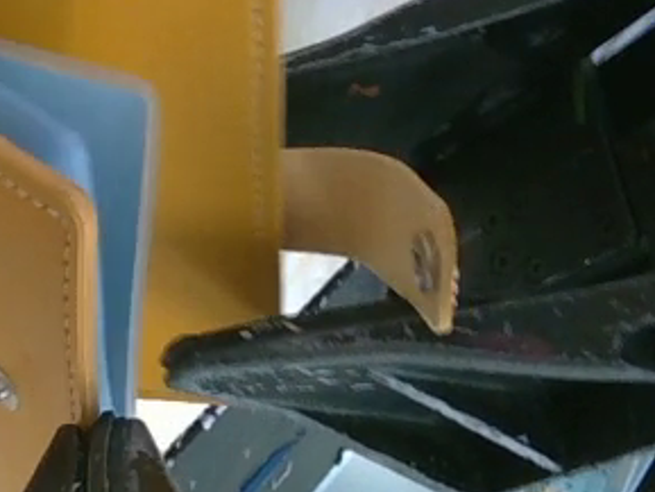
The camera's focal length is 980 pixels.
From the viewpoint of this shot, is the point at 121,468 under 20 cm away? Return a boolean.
True
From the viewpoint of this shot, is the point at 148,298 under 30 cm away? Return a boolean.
True
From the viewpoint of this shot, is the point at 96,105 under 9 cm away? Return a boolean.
False
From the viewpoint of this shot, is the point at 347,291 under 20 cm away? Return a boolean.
False
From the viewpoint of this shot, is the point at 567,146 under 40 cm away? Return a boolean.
True
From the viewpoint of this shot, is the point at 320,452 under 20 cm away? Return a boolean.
False
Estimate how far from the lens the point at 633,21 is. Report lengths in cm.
20.7
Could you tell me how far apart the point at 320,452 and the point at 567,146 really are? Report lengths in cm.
26.7
